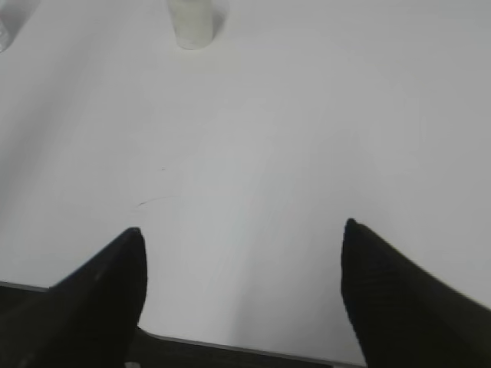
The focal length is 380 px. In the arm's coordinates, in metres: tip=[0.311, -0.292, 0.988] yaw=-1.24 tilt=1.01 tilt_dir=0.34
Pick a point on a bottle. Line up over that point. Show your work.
Bottle: pixel (192, 15)
Where the gripper would land: (245, 351)
Gap right in the picture ≈ -0.060 m
Gap up in the picture ≈ 0.388 m
Picture right, in the arm's axes = (cos(yaw), sin(yaw)) = (cos(-1.24), sin(-1.24)) = (0.325, -0.946)
Picture up, in the arm's axes = (-sin(yaw), cos(yaw)) = (0.946, 0.325)
Move = gap right × picture right + gap up × picture up = -0.060 × (0.325, -0.946) + 0.388 × (0.946, 0.325) = (0.348, 0.183) m
New position = tip + move = (0.311, -0.292) + (0.348, 0.183) = (0.659, -0.109) m
Distance to move = √(0.348² + 0.183²) = 0.393 m
Already lined up (within 0.02 m)? 0.393 ≥ 0.02, so no
